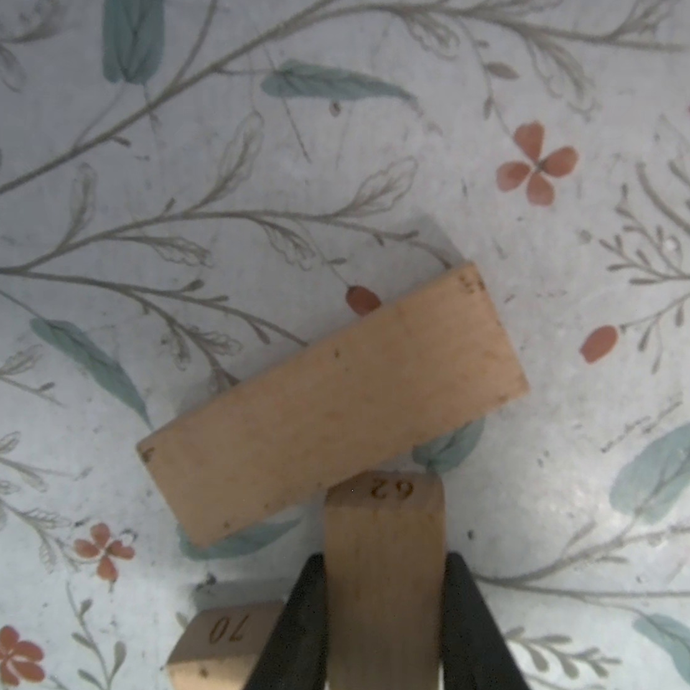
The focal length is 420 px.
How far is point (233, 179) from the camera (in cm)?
8.5
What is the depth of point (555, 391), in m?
0.09
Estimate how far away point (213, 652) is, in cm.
9.7
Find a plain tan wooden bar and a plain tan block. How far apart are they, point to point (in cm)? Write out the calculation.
Plain tan wooden bar: at (384, 512), depth ≈ 8.2 cm
Plain tan block: at (218, 649), depth ≈ 9.8 cm
Difference in the image plane ≈ 5.3 cm
Depth difference = 9.8 - 8.2 = 1.6 cm
Distance = sqrt(difference in the image plane^2 + depth difference^2) = sqrt(5.3^2 + 1.6^2) = 5.5 cm
